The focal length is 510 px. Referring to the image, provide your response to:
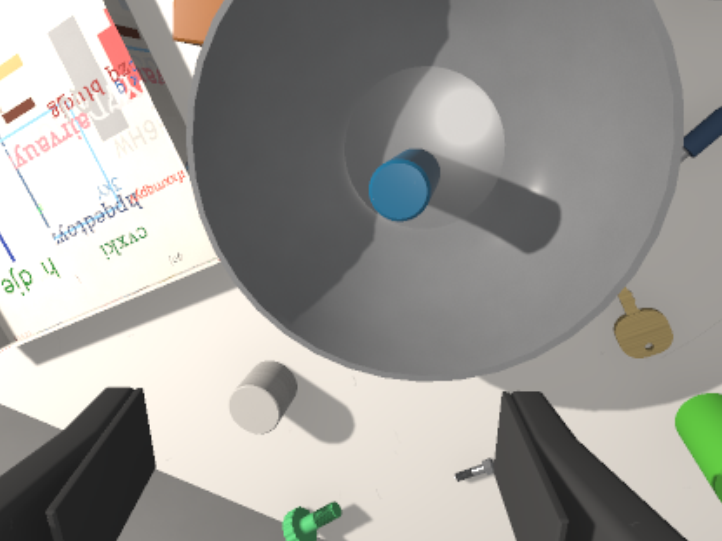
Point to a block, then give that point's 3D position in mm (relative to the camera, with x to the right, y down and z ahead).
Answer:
(197, 2), at (-73, -120, 224)

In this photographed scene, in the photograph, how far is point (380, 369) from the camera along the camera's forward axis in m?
0.226

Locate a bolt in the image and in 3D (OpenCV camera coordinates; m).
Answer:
(477, 470), at (0.066, 0.114, 0.294)

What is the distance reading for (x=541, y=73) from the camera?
21.9 cm

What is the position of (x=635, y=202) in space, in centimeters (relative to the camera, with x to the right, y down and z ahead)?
(10.4, -2.5, 19.5)

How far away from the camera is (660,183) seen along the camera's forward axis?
183mm

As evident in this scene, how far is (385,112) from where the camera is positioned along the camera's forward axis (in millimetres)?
247

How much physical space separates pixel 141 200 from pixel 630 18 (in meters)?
0.252

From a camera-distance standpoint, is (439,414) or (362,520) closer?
(439,414)

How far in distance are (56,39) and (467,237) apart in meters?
0.246

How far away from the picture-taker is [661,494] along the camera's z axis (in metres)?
0.281

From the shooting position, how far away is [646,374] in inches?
10.36

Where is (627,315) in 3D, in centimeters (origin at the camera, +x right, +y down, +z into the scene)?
(13.0, 2.2, 25.3)

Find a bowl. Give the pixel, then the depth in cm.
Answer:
(467, 86), 23.6 cm

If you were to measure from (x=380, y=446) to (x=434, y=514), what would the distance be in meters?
0.055

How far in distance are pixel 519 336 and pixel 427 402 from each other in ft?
0.311

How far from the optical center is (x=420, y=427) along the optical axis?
300 mm

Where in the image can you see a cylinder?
[404, 185]

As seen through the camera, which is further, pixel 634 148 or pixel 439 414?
pixel 439 414

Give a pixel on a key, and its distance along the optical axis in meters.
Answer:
(641,329), 0.253 meters

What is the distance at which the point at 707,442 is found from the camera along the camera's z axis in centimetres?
23.5

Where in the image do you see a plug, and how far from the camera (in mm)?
[712, 127], 216 mm
